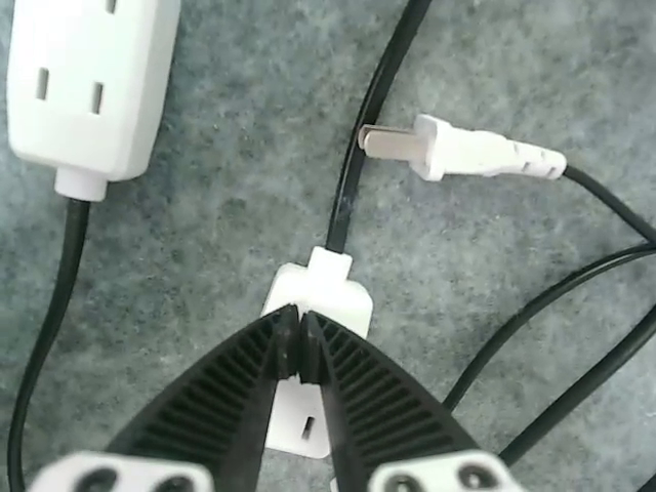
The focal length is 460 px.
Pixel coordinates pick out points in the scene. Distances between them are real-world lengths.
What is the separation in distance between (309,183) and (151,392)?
0.263 ft

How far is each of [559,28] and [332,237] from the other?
8.3 centimetres

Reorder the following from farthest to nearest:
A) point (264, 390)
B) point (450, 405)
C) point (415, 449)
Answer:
point (450, 405) > point (264, 390) > point (415, 449)

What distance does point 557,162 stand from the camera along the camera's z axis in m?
0.120

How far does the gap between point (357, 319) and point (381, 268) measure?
1.7cm

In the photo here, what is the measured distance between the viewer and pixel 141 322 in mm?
137

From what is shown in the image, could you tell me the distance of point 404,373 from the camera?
102 mm

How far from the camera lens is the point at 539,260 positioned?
13.9cm

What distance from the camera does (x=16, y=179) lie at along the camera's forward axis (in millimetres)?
125

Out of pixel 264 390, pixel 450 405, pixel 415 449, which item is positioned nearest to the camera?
pixel 415 449

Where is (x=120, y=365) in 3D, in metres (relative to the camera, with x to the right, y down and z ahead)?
(-0.066, 0.036, 0.140)

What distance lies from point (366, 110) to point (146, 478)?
9.7 centimetres

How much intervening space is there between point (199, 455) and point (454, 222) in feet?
0.298

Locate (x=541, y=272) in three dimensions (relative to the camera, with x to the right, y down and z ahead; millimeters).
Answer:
(61, 8, 140)

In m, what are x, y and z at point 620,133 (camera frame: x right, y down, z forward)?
(0.080, -0.032, 0.131)

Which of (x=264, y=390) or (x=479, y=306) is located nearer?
(x=264, y=390)

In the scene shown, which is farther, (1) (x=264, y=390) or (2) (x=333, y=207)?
(2) (x=333, y=207)

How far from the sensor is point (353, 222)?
134mm

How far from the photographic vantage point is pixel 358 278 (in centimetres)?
13.7

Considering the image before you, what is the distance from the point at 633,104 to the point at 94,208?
0.153m

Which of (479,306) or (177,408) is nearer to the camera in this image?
(177,408)

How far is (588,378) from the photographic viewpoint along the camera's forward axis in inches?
5.82

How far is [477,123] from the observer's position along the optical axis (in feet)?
0.423
